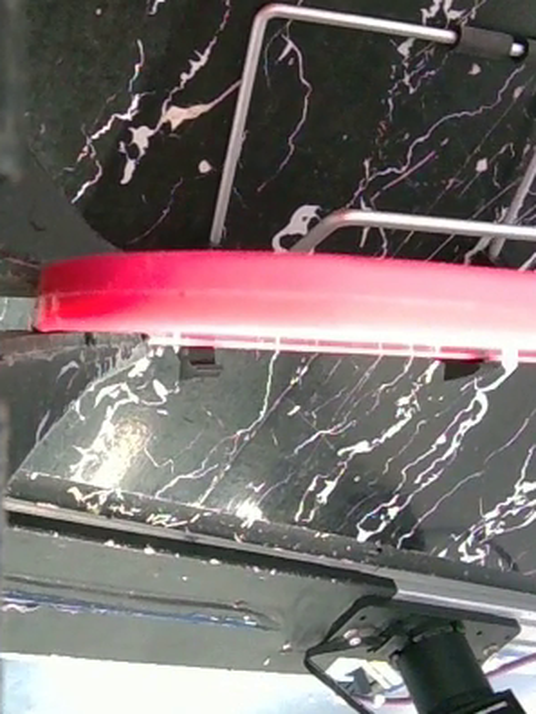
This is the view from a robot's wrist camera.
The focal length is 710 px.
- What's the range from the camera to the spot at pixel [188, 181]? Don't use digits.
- Thirty centimetres
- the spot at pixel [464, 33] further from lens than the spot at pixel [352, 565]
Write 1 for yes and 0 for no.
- 0
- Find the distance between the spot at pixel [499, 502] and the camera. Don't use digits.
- Fifty-three centimetres
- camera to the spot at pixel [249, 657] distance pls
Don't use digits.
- Fifty-seven centimetres
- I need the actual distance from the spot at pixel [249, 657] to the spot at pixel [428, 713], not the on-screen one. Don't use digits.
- Fourteen centimetres
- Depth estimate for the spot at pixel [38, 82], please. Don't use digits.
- Twenty-six centimetres
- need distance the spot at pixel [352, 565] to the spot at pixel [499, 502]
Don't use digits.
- Twelve centimetres
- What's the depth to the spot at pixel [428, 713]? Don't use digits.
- Fifty-seven centimetres
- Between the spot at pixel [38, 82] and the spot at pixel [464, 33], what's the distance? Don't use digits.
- Eighteen centimetres
